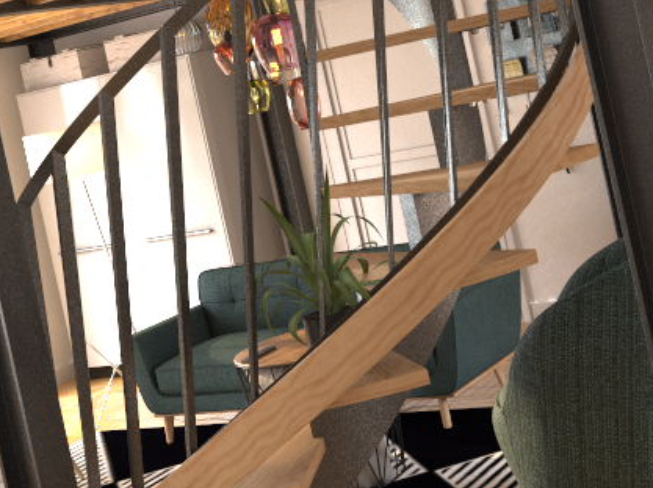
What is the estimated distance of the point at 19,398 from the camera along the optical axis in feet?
12.5

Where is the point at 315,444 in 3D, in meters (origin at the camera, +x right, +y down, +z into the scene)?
(-0.03, 0.58, 4.18)

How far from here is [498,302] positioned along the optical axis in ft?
21.9

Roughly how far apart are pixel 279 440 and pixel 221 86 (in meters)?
5.31

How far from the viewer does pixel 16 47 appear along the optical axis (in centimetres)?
975

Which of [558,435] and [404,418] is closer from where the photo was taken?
[558,435]

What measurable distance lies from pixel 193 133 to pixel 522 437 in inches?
172

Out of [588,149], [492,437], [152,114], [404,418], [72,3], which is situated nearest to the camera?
[588,149]

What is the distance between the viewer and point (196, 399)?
283 inches

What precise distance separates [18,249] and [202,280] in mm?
3944

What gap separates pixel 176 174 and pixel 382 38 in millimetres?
671

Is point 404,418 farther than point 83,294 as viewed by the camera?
No

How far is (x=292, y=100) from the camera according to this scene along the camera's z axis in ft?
19.9

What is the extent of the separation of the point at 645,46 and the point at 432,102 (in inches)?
68.2

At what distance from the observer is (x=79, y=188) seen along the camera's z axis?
9278 mm

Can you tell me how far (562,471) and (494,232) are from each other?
126 cm

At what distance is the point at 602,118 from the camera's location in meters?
2.77

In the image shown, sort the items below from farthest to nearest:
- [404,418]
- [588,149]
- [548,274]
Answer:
[548,274] → [404,418] → [588,149]

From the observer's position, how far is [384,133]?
148 inches

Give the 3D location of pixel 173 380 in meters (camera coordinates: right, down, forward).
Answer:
(-0.78, 0.69, 7.23)

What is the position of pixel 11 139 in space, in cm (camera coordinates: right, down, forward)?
(-218, -72, 963)

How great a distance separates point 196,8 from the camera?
3.68 metres

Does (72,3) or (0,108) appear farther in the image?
(0,108)
